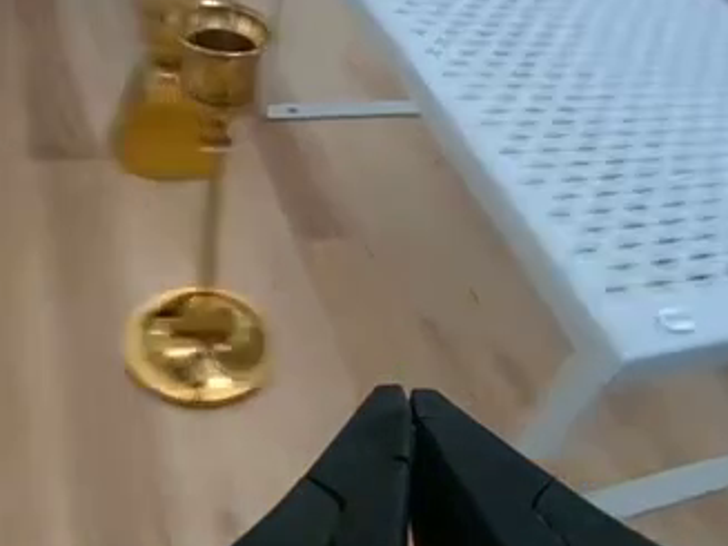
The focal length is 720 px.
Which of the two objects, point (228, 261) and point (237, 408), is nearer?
point (237, 408)

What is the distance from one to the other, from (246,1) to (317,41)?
0.247ft

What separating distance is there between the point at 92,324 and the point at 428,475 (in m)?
0.28

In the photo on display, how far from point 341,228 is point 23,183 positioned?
0.17 metres

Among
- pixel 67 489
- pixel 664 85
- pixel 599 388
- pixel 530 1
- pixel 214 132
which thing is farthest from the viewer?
pixel 530 1

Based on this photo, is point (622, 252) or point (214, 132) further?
point (214, 132)

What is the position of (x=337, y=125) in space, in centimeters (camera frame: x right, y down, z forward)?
(-1.8, -9.7, 48.2)

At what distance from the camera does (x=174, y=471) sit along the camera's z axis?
0.936ft

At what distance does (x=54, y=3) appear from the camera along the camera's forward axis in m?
0.52

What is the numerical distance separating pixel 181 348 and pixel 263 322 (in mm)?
47

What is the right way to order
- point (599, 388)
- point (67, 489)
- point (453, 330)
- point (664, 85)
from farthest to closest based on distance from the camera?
point (453, 330) > point (664, 85) > point (67, 489) > point (599, 388)

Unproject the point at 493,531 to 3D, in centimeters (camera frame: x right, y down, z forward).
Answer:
(1.1, 2.3, 6.3)

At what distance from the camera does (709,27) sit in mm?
356

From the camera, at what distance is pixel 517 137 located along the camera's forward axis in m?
0.25

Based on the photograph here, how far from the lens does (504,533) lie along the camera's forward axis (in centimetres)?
6.2

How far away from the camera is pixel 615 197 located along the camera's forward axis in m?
0.23

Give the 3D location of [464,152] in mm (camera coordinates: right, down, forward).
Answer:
(33, -40, 246)

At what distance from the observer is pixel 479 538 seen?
6.5 centimetres

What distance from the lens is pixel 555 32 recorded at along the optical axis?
319mm

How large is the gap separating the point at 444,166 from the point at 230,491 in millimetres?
267

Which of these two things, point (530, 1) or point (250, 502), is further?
point (530, 1)

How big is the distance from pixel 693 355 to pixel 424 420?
0.438ft

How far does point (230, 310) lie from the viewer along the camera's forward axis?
33.4 centimetres
